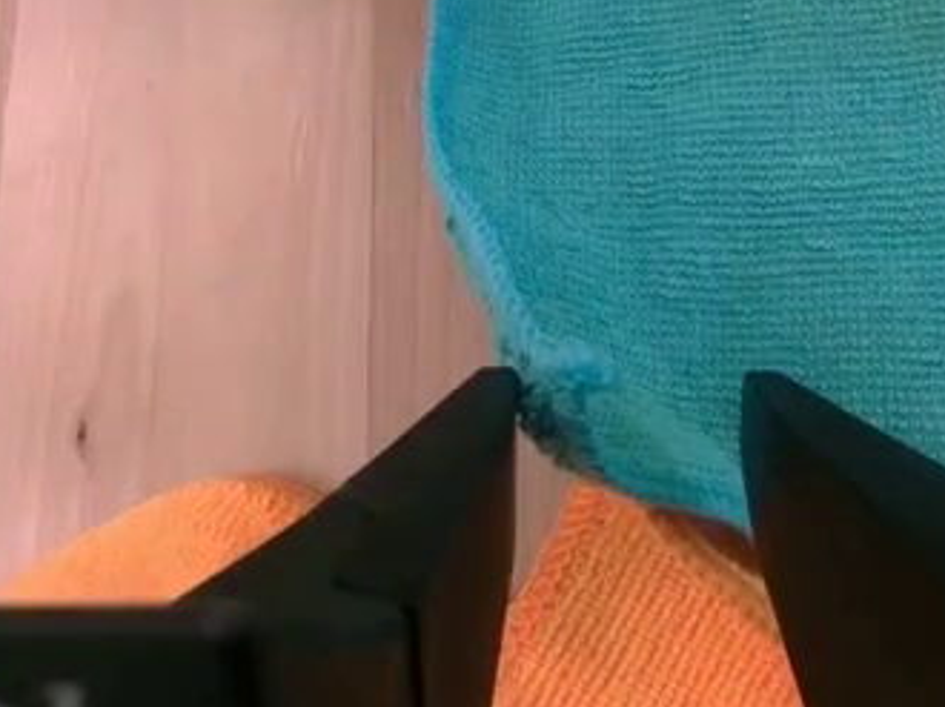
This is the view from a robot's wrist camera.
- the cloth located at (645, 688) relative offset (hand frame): 3 millimetres right, 49 millimetres down, 9 millimetres forward
